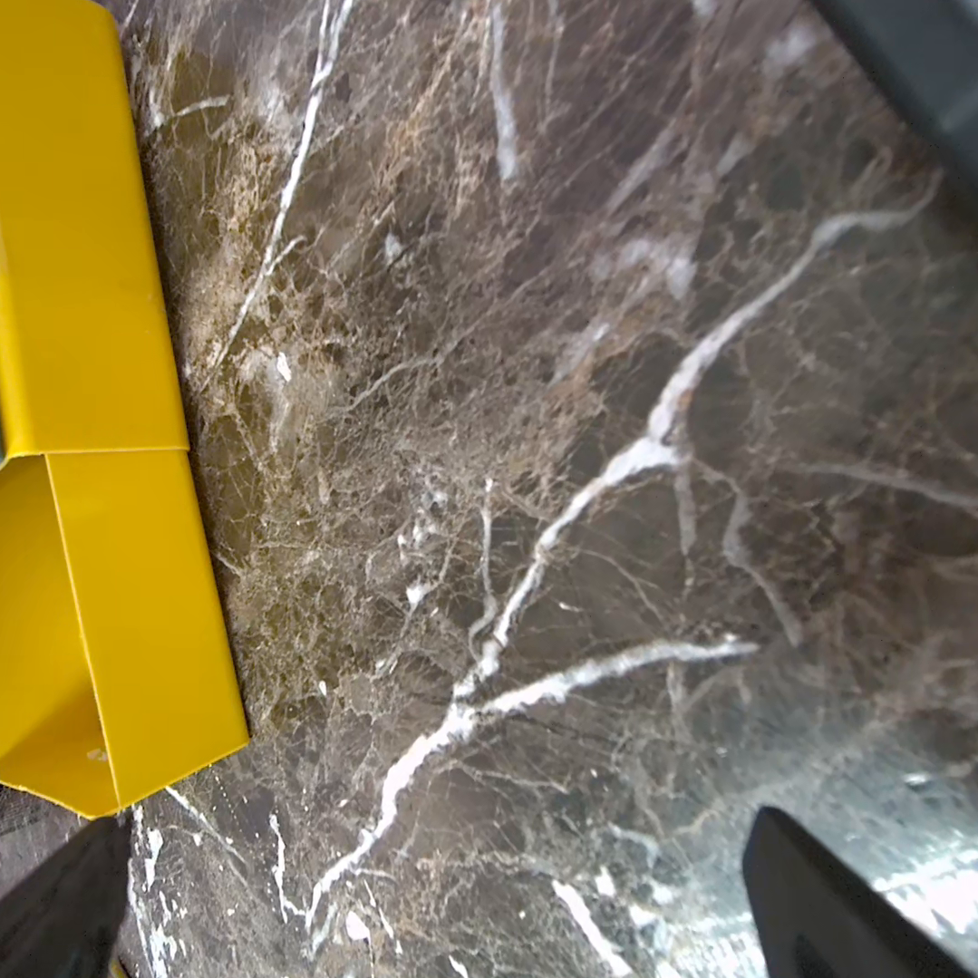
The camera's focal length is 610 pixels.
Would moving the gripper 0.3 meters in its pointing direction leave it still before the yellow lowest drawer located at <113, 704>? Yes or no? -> no
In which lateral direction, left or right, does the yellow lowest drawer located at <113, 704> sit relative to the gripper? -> left
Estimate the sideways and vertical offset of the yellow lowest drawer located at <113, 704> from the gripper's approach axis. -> left by 0.122 meters / down by 0.083 meters
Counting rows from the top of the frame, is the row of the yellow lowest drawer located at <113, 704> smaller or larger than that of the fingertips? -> smaller
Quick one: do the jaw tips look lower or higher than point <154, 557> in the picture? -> lower
